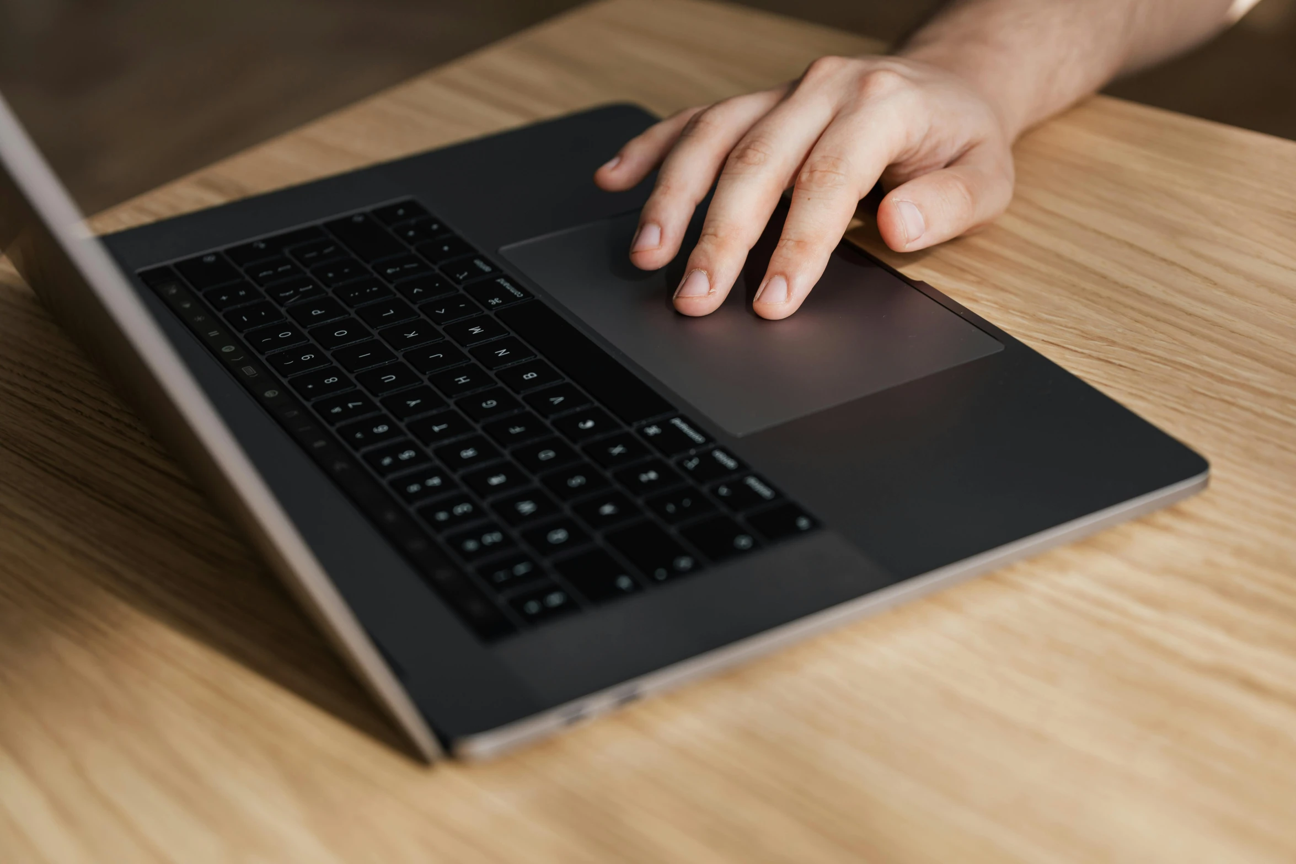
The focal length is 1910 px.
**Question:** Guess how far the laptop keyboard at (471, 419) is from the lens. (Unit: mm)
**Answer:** 600 mm

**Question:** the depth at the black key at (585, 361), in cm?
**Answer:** 63.0 cm

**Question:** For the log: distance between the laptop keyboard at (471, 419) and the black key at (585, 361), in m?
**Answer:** 0.050 m

